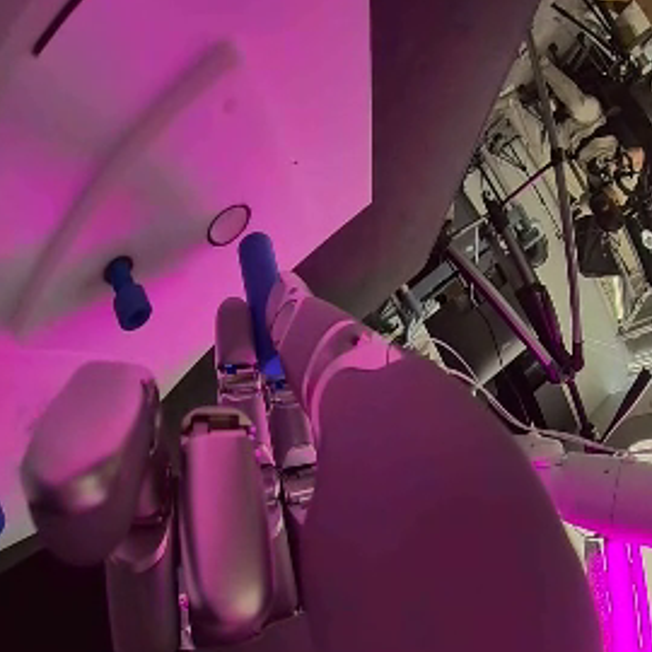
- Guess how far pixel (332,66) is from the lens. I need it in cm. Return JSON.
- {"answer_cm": 12.2}
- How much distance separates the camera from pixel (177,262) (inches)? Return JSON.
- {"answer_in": 5.6}
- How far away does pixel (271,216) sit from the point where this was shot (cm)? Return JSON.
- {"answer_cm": 17.5}
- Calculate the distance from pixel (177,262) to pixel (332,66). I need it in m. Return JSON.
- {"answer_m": 0.094}
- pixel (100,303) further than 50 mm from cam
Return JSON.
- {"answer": true}
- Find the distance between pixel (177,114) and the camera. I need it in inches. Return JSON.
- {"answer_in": 3.6}
